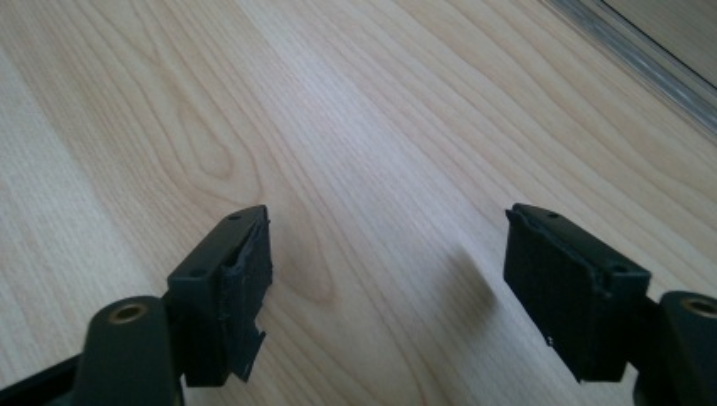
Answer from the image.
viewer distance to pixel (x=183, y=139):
11.9 cm
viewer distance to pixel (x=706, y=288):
11.8 cm
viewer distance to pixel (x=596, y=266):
6.4 cm
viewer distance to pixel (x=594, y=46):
15.7 cm
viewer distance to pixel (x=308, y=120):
12.7 cm
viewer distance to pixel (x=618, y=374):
6.5 cm
